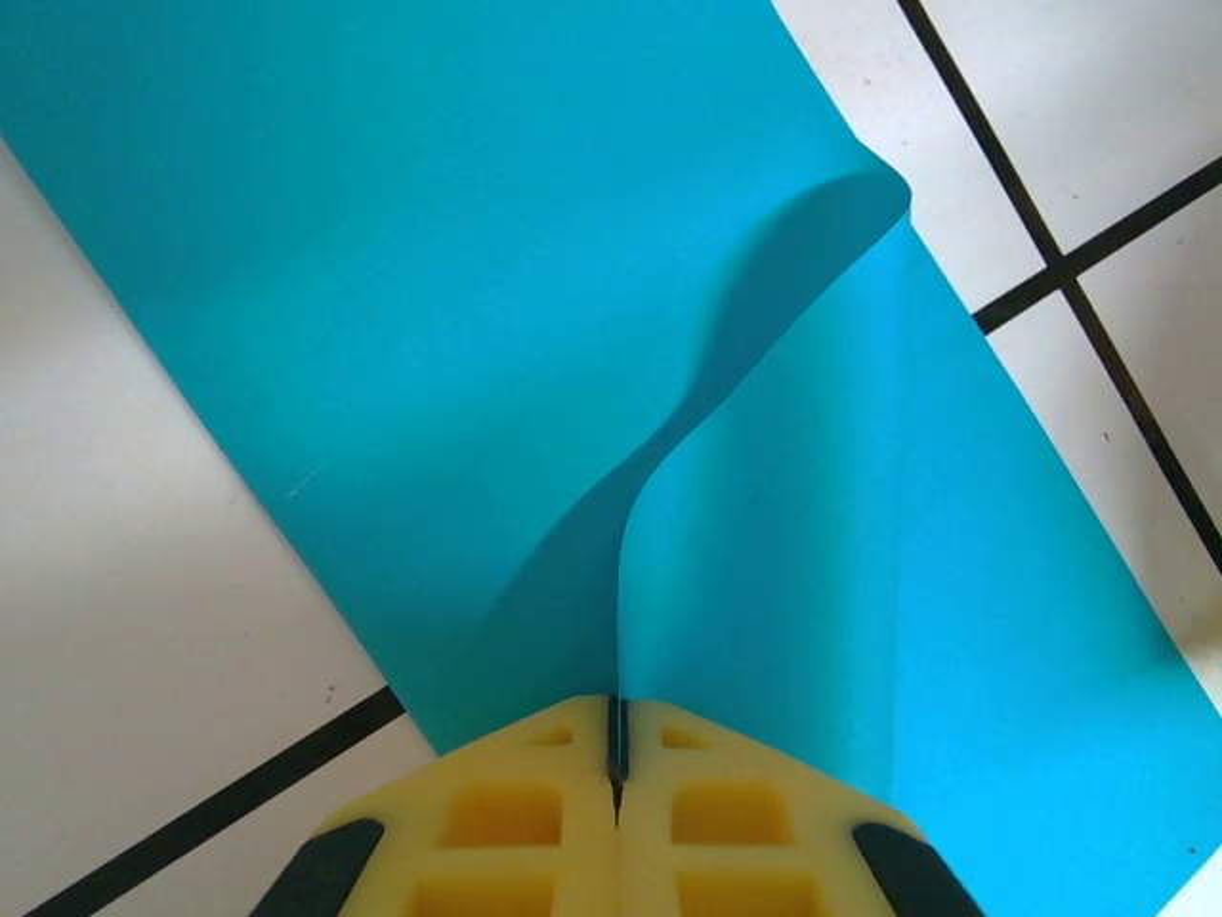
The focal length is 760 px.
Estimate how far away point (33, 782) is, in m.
0.082
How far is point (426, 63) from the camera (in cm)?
9.9
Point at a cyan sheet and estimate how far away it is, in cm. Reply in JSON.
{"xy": [545, 300], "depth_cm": 10.0}
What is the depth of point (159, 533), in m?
0.087
